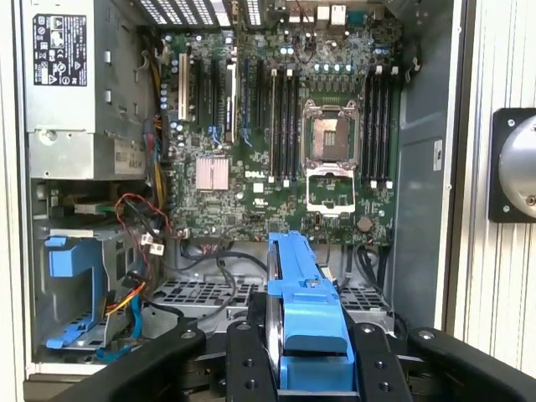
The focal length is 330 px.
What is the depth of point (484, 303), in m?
0.489
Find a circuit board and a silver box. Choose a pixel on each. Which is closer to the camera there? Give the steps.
Circuit board: pixel (244, 155), depth ≈ 45.1 cm
Silver box: pixel (82, 126), depth ≈ 30.8 cm
Comparison: 30.8 < 45.1
Closer to the camera: silver box
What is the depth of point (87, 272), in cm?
40.7
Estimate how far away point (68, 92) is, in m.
0.306
